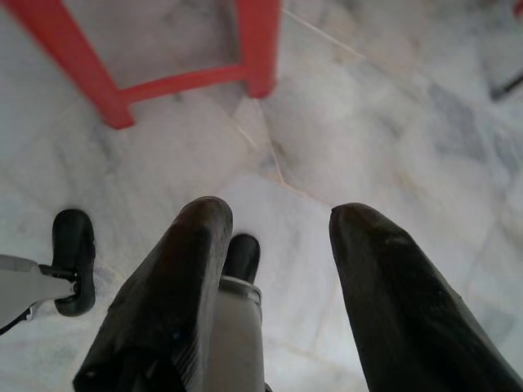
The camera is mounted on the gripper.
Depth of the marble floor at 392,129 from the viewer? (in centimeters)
Somewhere near 68.2 centimeters.
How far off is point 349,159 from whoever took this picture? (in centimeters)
Looks like 67.2 centimeters.
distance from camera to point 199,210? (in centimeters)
Roughly 8.6 centimeters.
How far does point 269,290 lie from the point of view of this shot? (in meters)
Close to 0.652 meters.
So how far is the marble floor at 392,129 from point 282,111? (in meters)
Straight line: 0.232 meters.
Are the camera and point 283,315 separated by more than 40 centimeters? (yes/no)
Yes.
